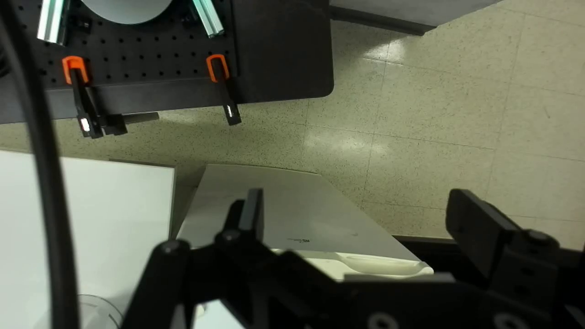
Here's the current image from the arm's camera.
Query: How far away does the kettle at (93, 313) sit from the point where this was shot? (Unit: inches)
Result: About 24 in
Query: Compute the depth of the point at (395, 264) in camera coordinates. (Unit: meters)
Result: About 0.59 m
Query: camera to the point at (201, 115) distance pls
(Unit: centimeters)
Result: About 126 cm
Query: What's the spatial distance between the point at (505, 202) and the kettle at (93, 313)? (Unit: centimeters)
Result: About 157 cm
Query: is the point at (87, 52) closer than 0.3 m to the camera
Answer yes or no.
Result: No
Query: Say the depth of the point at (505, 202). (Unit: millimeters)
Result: About 1479 mm
